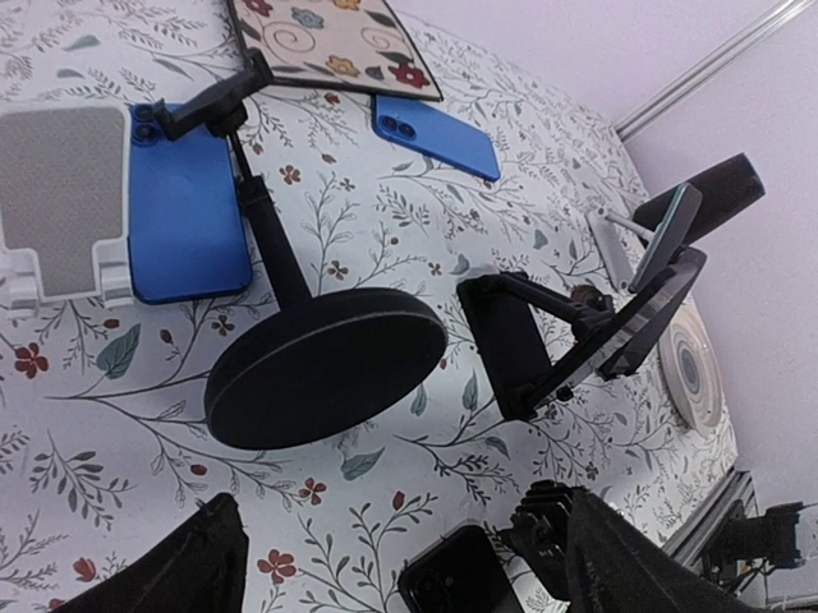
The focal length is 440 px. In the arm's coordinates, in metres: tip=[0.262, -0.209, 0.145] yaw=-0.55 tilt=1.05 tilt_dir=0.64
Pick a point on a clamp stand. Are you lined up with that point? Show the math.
Clamp stand: at (327, 363)
Going straight down, the gripper lands at: (257, 510)
Gap right in the picture ≈ 0.000 m
Gap up in the picture ≈ 0.057 m
Picture right, in the arm's axes = (cos(yaw), sin(yaw)) = (cos(-0.55), sin(-0.55)) = (0.853, -0.523)
Picture up, in the arm's axes = (-sin(yaw), cos(yaw)) = (0.523, 0.853)
Move = gap right * picture right + gap up * picture up = 0.000 * (0.853, -0.523) + 0.057 * (0.523, 0.853) = (0.030, 0.049) m
Target = tip + move = (0.262, -0.209) + (0.030, 0.049) = (0.292, -0.160) m
Length of the move = sqrt(0.030^2 + 0.049^2) = 0.057 m
Lined up (within 0.02 m)? 0.057 >= 0.02, so no
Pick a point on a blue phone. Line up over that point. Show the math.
Blue phone: at (410, 124)
Going straight down, the gripper lands at: (257, 510)
Gap right in the picture ≈ 0.087 m
Gap up in the picture ≈ 0.328 m
Picture right, in the arm's axes = (cos(yaw), sin(yaw)) = (cos(-0.55), sin(-0.55)) = (0.853, -0.523)
Picture up, in the arm's axes = (-sin(yaw), cos(yaw)) = (0.523, 0.853)
Move = gap right * picture right + gap up * picture up = 0.087 * (0.853, -0.523) + 0.328 * (0.523, 0.853) = (0.246, 0.234) m
Target = tip + move = (0.262, -0.209) + (0.246, 0.234) = (0.508, 0.025) m
Length of the move = sqrt(0.246^2 + 0.234^2) = 0.340 m
Already lined up (within 0.02 m)? 0.340 >= 0.02, so no
